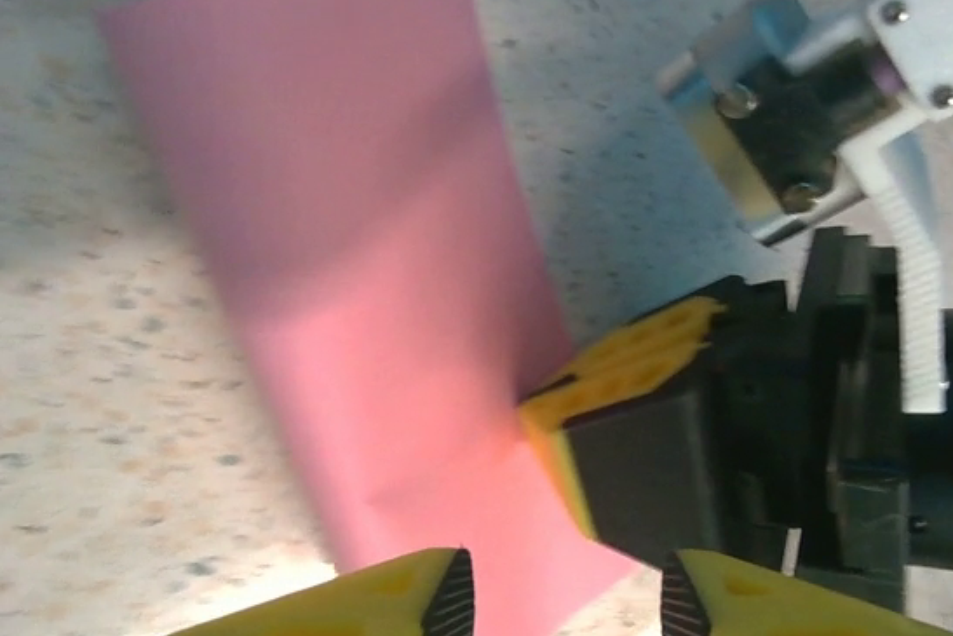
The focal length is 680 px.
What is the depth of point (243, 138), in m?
0.146
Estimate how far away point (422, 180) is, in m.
0.171
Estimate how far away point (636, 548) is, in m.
0.167
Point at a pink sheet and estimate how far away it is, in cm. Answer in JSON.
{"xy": [319, 114], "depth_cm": 15.5}
